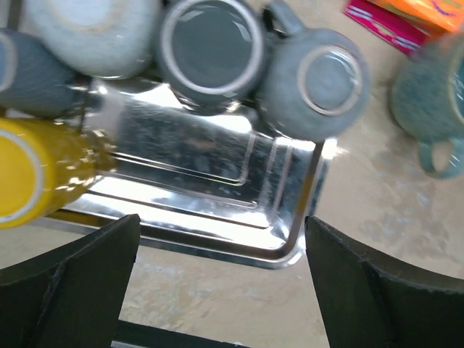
Suppose the picture were reflected as in a mirror. Where would the blue-grey dotted mug at (428, 88) sit relative to the gripper, left or right?
Left
If objects in the photo were listed from top to bottom, which of the blue-grey dotted mug at (428, 88) or the yellow ceramic mug at (47, 159) would come earlier?
The blue-grey dotted mug
Zoomed in at the bottom of this image and scrolling up, which of the yellow ceramic mug at (47, 159) or the blue-grey dotted mug at (428, 88) comes into view first?
The yellow ceramic mug
If this photo were placed immediately to the left of another photo, would the blue-grey dotted mug at (428, 88) be closer to the join than to this photo's outer edge?
Yes
